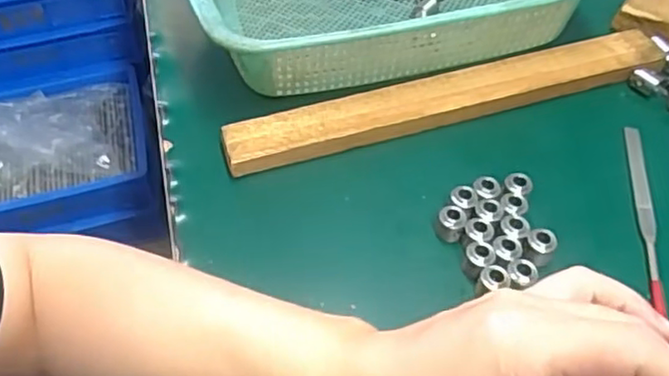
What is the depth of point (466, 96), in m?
0.427
